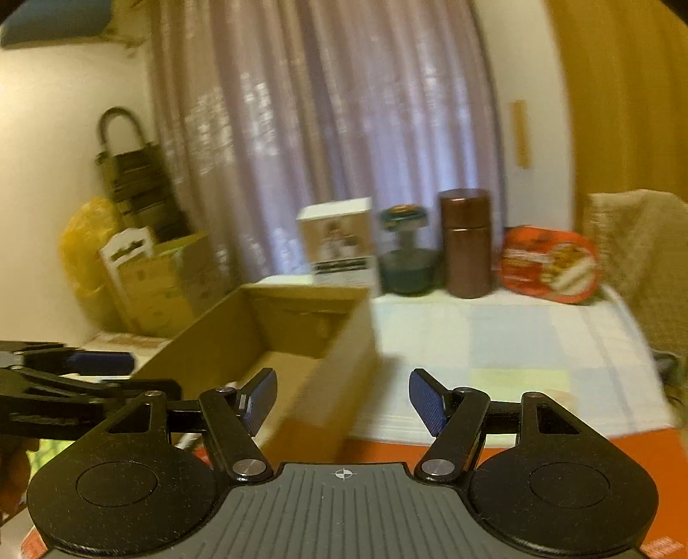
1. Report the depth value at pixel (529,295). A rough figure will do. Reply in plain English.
Depth: 54 cm.
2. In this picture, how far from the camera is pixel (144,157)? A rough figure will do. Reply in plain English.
Around 158 cm.
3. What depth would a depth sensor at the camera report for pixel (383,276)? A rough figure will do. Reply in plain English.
Roughly 64 cm.
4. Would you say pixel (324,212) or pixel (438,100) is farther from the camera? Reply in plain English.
Pixel (438,100) is further.
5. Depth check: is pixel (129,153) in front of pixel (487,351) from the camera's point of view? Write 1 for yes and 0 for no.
0
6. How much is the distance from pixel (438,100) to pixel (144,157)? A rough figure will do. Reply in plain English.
Roughly 170 cm.
